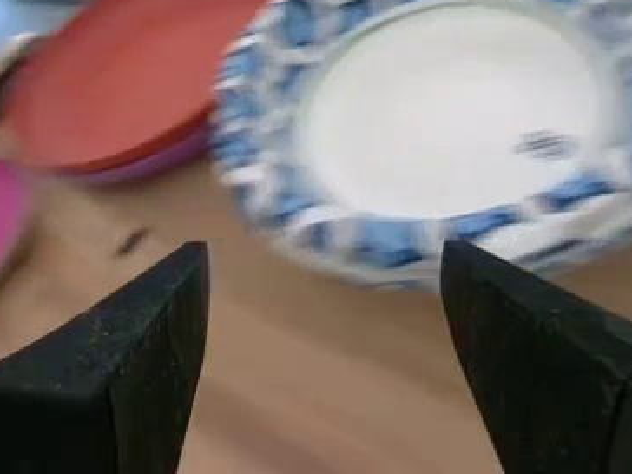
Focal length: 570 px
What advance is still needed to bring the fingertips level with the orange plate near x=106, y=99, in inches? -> 10.2 in
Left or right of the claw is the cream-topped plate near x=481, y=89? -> right
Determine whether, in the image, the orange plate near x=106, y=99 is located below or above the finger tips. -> above
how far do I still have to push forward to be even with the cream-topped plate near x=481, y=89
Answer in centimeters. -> 13.0 cm
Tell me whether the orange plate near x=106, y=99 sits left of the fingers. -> yes
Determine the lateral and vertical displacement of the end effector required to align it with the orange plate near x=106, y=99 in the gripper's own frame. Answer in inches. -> left: 4.8 in, down: 1.3 in
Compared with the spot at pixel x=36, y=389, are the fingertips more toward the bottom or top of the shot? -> top
